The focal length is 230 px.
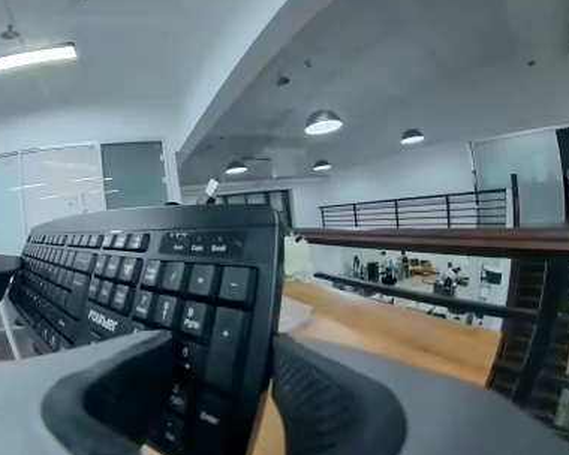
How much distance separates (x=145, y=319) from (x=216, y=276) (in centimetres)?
4.4

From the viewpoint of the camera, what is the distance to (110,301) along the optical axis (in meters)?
0.10

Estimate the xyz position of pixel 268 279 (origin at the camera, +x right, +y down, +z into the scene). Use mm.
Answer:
(-6, 23, 100)

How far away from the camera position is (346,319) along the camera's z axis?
706 mm

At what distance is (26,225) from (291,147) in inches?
240.74

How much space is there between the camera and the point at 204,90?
1.89 metres

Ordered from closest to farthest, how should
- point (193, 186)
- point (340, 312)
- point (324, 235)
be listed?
point (340, 312) → point (324, 235) → point (193, 186)

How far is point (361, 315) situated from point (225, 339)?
72.7 cm

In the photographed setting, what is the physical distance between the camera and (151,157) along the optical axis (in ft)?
9.03

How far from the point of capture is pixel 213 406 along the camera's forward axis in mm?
79

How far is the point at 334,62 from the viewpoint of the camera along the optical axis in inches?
129.69

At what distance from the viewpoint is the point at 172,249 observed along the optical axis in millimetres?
104

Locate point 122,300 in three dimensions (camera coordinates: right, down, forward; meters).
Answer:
(-0.085, 0.041, 0.098)

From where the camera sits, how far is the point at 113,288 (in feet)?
0.33

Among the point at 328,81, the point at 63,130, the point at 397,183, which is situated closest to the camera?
the point at 63,130

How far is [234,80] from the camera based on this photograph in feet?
5.04

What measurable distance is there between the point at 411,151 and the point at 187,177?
569.3cm

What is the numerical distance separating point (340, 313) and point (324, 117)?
2.85m

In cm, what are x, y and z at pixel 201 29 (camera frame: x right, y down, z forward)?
(-73.7, -209.8, 178.8)

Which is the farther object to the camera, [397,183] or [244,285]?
[397,183]

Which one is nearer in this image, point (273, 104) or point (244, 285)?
point (244, 285)

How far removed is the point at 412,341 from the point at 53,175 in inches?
143.09

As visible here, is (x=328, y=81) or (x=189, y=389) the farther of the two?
(x=328, y=81)
